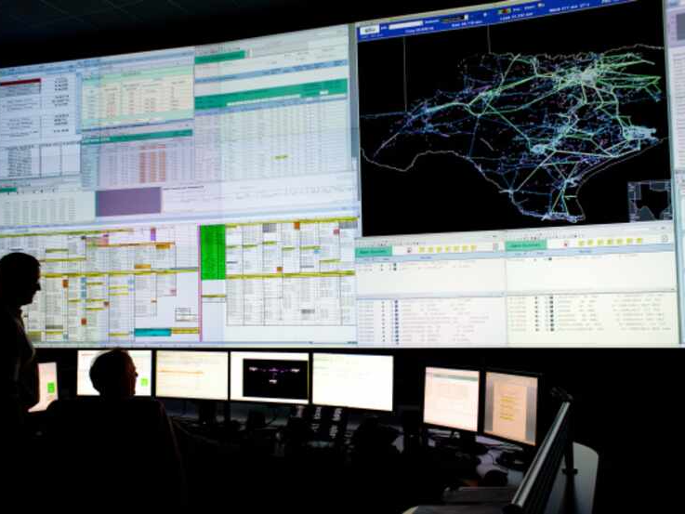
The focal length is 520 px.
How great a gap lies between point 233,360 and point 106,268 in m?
1.07

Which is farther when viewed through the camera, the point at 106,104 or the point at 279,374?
the point at 106,104

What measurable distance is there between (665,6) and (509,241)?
1320 millimetres

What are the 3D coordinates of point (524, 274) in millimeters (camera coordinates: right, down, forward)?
(903, 88, 2599)

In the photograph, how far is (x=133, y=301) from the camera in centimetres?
310

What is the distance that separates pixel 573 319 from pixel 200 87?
243 centimetres

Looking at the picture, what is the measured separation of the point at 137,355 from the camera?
114 inches

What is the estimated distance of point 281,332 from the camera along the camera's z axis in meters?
2.89

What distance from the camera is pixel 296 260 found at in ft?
9.49

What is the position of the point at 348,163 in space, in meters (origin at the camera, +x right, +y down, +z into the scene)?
(0.03, -0.52, 2.85)

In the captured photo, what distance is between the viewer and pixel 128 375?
5.29 feet

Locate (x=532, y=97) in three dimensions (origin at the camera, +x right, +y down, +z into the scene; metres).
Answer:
(0.96, -0.81, 2.64)

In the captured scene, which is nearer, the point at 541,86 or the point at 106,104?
the point at 541,86

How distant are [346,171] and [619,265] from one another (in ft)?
4.70

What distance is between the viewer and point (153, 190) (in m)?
3.09

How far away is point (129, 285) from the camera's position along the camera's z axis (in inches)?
123

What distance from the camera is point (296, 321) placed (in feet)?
9.41

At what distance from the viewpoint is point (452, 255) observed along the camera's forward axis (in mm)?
2697

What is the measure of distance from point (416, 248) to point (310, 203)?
2.11 feet

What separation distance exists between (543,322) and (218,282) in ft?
5.79

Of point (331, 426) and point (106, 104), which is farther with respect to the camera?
point (106, 104)
